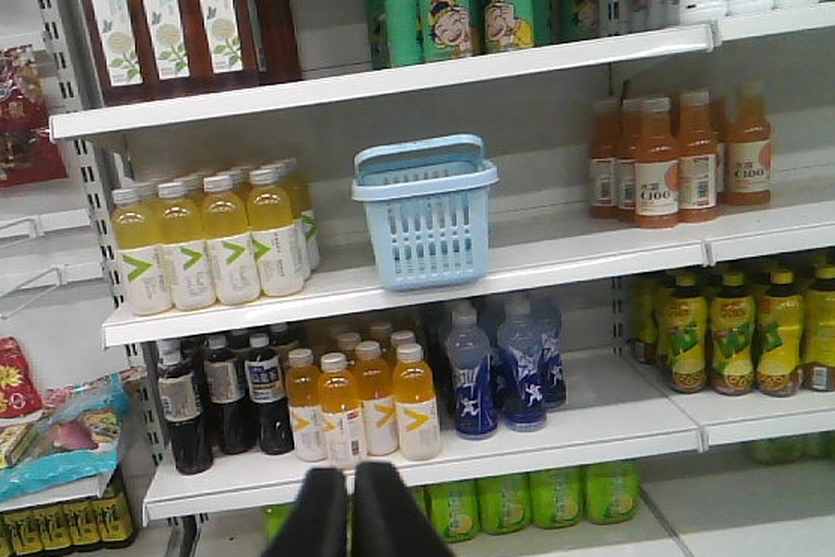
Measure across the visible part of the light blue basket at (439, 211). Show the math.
Actual span: about 16.1 cm
Opposite edges: (368, 222), (487, 204)
Apparent span = sqrt((487 - 368)^2 + (222 - 204)^2) = 120 px
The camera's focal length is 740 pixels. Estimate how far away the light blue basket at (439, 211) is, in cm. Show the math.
Depth = focal length * actual span / apparent span = 740 * 16.1 / 120 = 99.3 cm
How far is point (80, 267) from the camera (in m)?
1.379
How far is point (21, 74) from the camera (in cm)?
122.3
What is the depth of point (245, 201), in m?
1.091
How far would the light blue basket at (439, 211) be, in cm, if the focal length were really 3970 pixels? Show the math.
Depth = focal length * actual span / apparent span = 3970 * 16.1 / 120 = 532.6 cm
